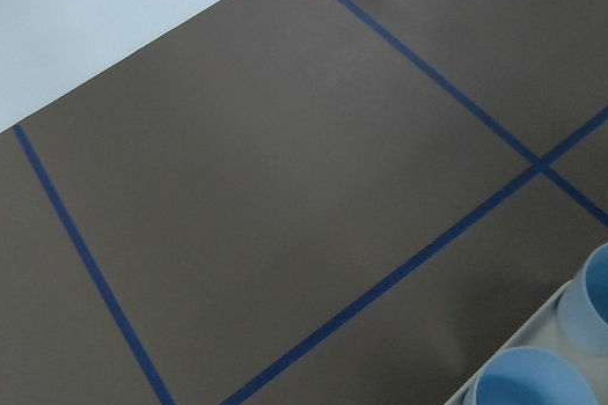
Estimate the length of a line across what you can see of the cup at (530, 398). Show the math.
Physical size ~ 8.0 cm
Edges: (464, 398), (595, 398)
Size in the image = 595 - 464 = 131 px
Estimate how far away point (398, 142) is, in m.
0.47
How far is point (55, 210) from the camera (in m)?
0.46
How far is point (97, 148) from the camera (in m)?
0.48
